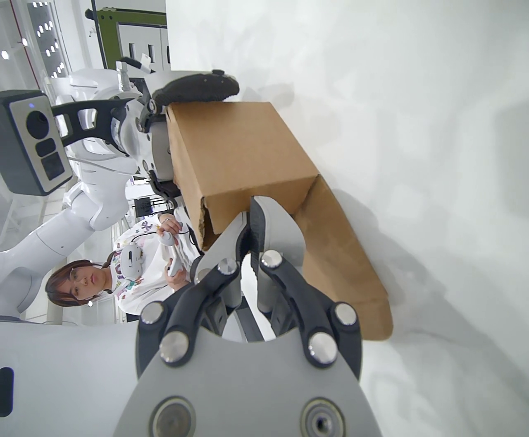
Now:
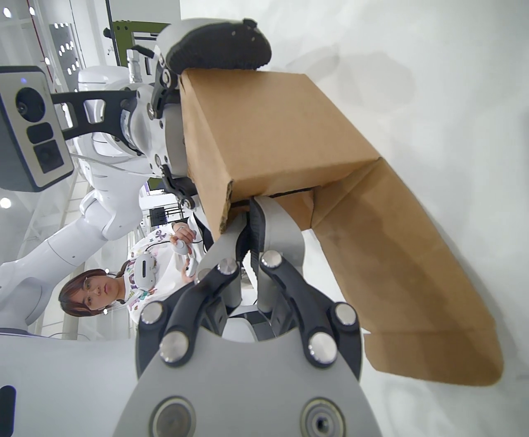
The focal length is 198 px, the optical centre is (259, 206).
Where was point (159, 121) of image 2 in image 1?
[146, 134]
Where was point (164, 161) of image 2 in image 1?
[151, 167]
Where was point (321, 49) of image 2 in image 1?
[282, 84]
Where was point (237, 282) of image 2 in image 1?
on the gripper
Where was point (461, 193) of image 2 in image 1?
[365, 206]
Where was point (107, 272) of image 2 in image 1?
[93, 263]
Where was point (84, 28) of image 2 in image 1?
[64, 7]
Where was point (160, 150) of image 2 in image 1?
[147, 156]
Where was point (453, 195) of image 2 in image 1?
[360, 207]
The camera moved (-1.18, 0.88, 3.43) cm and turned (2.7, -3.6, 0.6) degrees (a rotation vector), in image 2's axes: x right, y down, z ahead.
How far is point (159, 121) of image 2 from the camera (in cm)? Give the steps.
In image 1: (146, 134)
Lens distortion: small
Without the rotation = (146, 134) rotated by (-2.7, 3.6, -0.6) degrees = (163, 148)
Disparity in y = 148 - 121 = 27 px
Pixels from centre = 148 - 206 = -58 px
Depth = (focal length * move down - pixels from centre * move ahead) / disparity = (198 * 0.88 - (-58) * 3.43) / 27 = (174.24 - (-198.94)) / 27 = 373.18 / 27 = 13.8 cm
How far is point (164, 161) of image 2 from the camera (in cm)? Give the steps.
In image 1: (151, 167)
Lens distortion: small
Without the rotation = (151, 167) rotated by (-2.7, 3.6, -0.6) degrees = (167, 179)
Disparity in y = 179 - 161 = 18 px
Pixels from centre = 179 - 206 = -27 px
Depth = (focal length * move down - pixels from centre * move ahead) / disparity = (198 * 0.88 - (-27) * 3.43) / 18 = (174.24 - (-92.61)) / 18 = 266.85 / 18 = 14.8 cm
